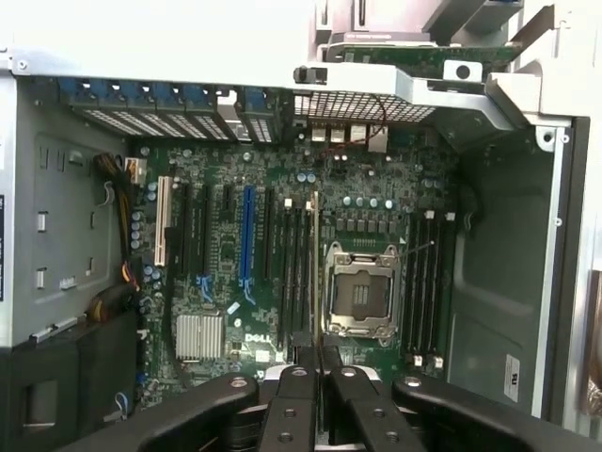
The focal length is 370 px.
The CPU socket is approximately 7.4 centimeters in width.
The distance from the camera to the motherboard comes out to 37.0 centimeters.
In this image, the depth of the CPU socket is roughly 36.9 centimeters.
